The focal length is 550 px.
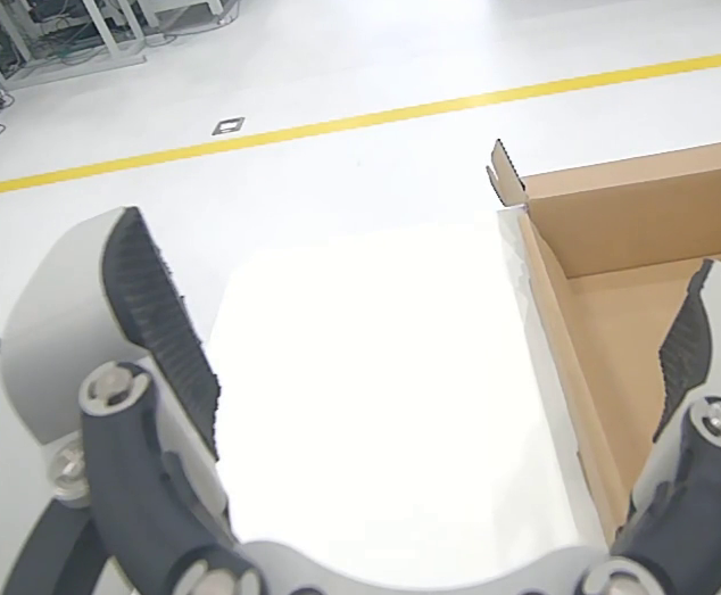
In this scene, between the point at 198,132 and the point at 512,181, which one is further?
the point at 198,132

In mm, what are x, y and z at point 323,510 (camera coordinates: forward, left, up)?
(322, 20, -119)

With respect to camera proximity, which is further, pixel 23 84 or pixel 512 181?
pixel 23 84

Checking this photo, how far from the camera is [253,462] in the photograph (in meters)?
0.350

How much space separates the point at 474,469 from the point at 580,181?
376 mm

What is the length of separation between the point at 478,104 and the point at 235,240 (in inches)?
40.05

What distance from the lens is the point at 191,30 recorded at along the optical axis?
10.859 feet

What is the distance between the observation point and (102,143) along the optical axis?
2456mm

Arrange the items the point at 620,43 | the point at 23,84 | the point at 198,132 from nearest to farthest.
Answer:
the point at 620,43 → the point at 198,132 → the point at 23,84

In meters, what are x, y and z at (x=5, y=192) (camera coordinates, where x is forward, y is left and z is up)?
(2.325, 1.473, 0.434)

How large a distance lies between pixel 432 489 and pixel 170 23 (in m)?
3.936

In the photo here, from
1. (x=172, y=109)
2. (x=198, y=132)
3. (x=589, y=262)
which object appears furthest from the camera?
(x=172, y=109)

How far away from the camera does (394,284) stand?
0.434m

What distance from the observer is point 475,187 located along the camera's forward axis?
1638mm

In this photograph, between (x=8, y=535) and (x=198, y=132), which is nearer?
(x=8, y=535)

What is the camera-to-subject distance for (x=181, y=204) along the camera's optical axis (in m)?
1.956

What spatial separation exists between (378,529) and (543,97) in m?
1.912

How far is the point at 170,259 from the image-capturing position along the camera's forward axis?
1741mm

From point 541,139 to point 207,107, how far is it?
1554 mm

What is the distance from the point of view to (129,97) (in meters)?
2.799

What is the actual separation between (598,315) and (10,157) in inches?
115.72

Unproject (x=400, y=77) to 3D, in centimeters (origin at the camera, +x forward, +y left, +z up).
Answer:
(224.0, -16.9, 93.7)

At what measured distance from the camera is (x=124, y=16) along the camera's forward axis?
326.8 cm
